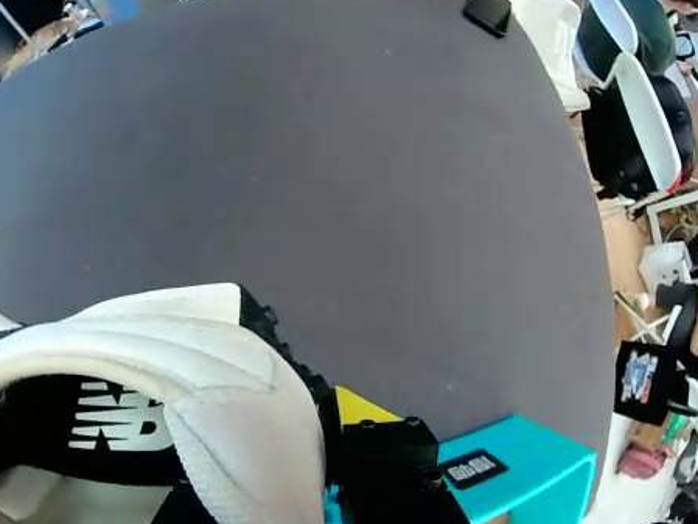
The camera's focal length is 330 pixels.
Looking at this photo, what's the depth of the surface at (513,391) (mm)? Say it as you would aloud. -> Three hundred forty-six millimetres
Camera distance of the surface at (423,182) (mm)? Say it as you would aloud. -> Three hundred fifty-one millimetres
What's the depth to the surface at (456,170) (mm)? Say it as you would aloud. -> Three hundred sixty-one millimetres
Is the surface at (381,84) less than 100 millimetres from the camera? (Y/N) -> N
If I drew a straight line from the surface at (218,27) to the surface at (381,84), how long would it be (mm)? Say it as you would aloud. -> Two hundred thirty-three millimetres
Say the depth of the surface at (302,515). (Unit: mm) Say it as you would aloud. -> Sixty-one millimetres
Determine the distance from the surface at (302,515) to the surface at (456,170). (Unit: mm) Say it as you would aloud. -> Three hundred sixty-nine millimetres
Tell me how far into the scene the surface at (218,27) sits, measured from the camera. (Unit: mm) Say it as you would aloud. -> Three hundred thirty-one millimetres
